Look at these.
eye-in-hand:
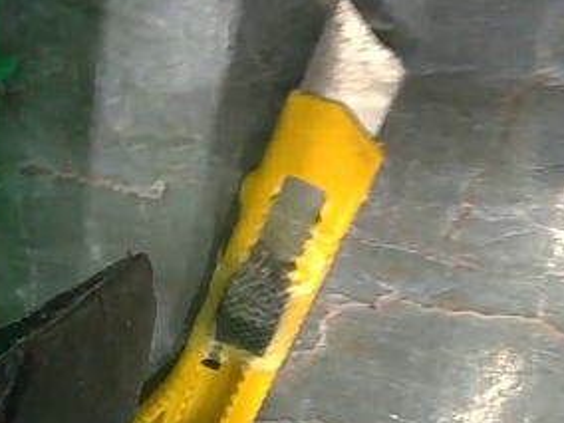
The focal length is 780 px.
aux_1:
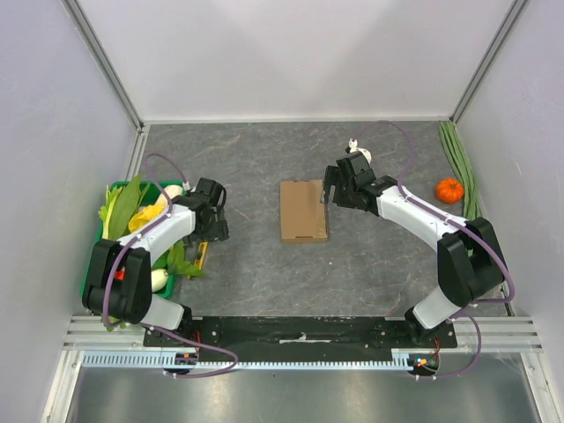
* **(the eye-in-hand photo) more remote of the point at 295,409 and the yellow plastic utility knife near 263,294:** The point at 295,409
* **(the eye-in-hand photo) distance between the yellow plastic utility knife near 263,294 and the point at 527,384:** 0.070 metres
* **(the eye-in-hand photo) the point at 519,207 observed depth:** 0.164 metres
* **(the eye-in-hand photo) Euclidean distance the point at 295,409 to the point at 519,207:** 0.085 metres
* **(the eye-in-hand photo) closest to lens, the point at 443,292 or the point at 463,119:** The point at 463,119
